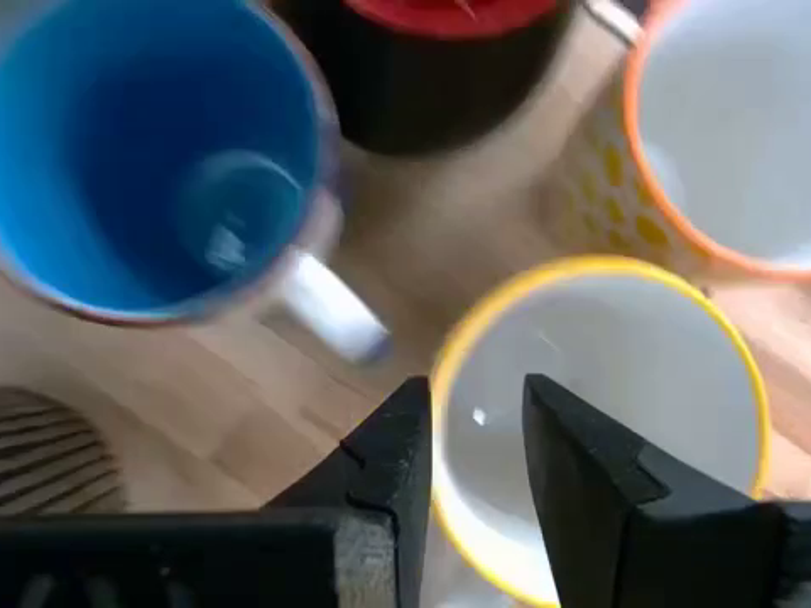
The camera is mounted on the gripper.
<question>Please give the horizontal and the vertical move that line up the jaws with the orange-rimmed white mug at x=776, y=135. No need to be exact.</question>
<answer>91 millimetres to the right; 46 millimetres up</answer>
<question>Is the yellow-rimmed cream mug at x=658, y=372 located on the left relative to the gripper in this image? Return a boolean.</question>
<answer>false</answer>
<question>How far in the gripper's pointing direction does the orange-rimmed white mug at x=776, y=135 lie beyond the fingertips? No need to be exact.</question>
<answer>71 millimetres</answer>
